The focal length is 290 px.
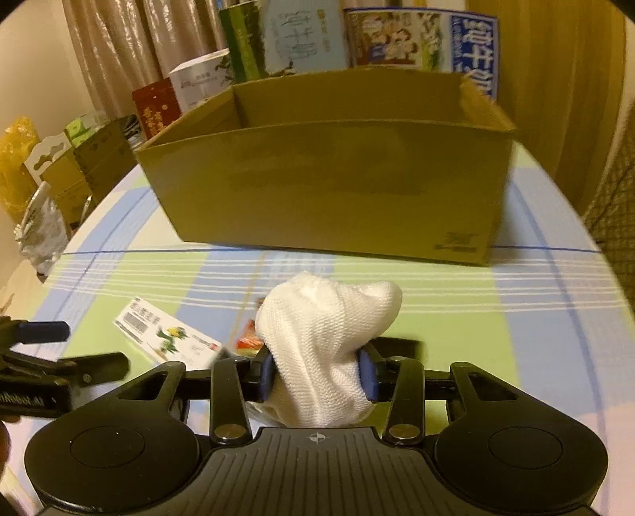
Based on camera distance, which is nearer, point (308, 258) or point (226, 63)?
point (308, 258)

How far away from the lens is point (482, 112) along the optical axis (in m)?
0.215

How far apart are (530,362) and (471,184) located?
141 millimetres

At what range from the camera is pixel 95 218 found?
44.4 cm

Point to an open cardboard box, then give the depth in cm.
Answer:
[329,187], 22.3 cm

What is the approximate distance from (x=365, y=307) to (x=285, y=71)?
488mm

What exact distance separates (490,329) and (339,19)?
495mm

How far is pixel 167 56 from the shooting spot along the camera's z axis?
1.075 metres

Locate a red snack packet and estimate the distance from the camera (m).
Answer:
(248, 339), 0.211 m

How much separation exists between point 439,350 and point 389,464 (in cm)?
17.3

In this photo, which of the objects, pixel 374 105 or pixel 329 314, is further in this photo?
pixel 374 105

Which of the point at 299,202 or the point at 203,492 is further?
the point at 299,202

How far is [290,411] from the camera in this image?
113mm

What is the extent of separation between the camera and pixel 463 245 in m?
0.231

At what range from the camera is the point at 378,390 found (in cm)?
9.7

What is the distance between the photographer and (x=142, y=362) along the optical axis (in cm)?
22.9

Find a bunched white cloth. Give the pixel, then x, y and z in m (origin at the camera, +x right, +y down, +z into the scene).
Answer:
[321,345], at (0.002, 0.029, 0.117)

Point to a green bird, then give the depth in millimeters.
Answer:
[167,337], 212 millimeters

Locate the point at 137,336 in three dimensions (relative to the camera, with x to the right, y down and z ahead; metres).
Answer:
(-0.153, 0.053, 0.217)

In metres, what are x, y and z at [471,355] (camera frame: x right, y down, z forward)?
(0.114, 0.059, 0.192)

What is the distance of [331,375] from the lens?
0.384 ft
